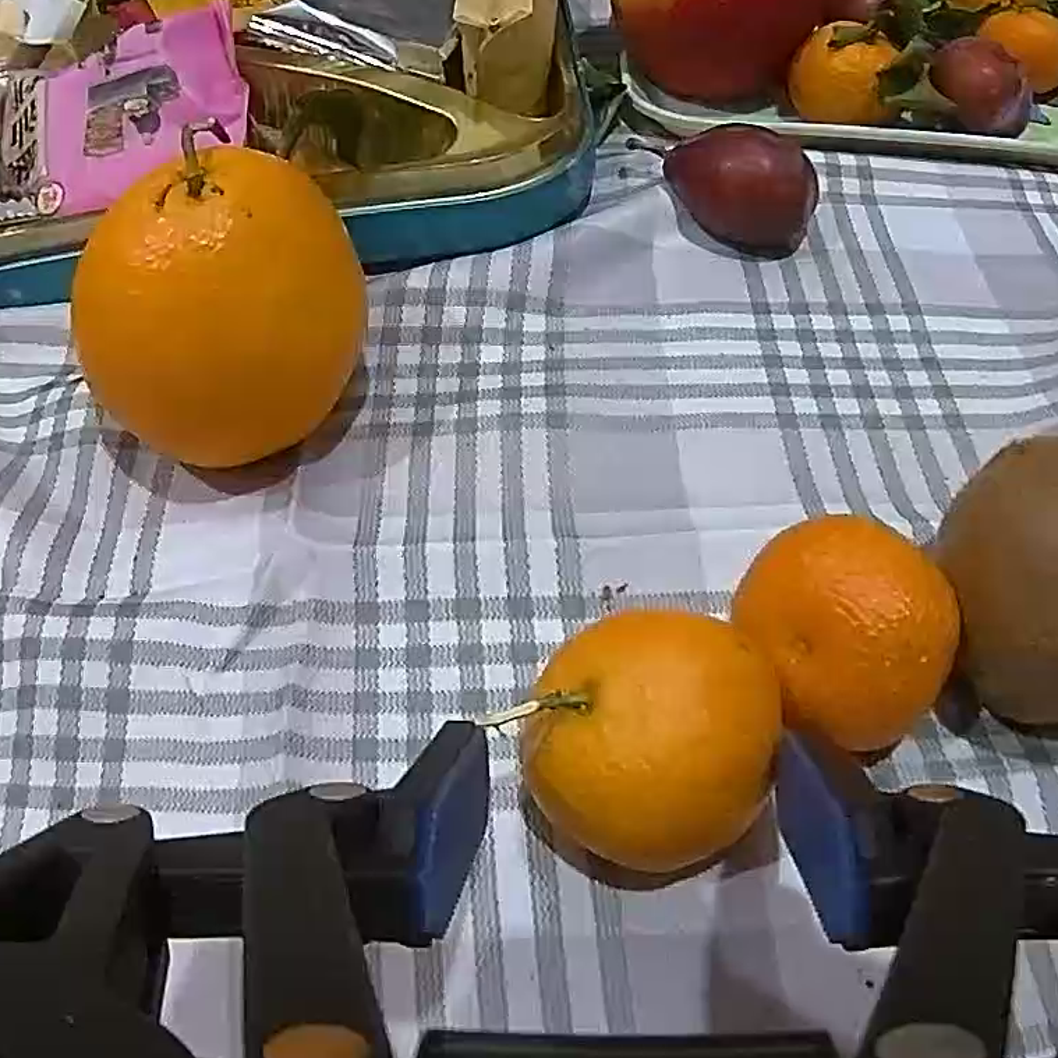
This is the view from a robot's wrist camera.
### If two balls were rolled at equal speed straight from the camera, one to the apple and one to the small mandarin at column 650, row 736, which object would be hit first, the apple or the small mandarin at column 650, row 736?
the small mandarin

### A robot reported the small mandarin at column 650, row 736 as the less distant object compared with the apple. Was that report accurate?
yes

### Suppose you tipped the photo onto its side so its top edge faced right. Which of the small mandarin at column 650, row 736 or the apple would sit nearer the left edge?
the small mandarin

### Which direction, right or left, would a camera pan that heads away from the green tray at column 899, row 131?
left

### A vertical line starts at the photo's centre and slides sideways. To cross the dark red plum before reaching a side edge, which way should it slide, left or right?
right

